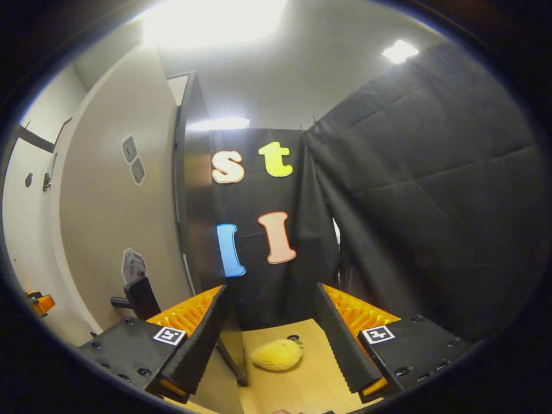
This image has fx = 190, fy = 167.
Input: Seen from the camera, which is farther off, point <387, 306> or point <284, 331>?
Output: point <284, 331>
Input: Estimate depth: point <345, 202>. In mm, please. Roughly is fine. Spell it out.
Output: eight hundred thirty-eight millimetres
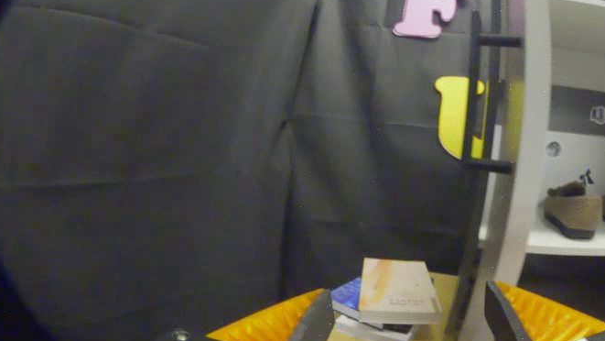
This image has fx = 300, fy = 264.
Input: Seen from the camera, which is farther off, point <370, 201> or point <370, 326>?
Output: point <370, 201>
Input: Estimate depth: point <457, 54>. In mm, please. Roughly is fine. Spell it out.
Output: eight hundred forty-six millimetres
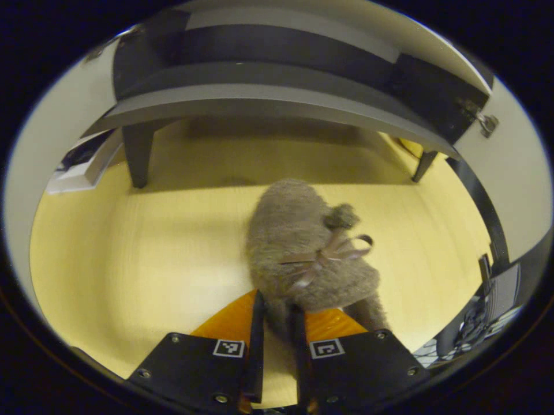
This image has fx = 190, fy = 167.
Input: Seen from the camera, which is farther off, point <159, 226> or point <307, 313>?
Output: point <159, 226>
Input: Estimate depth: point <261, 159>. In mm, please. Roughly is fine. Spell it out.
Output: two hundred fifty millimetres
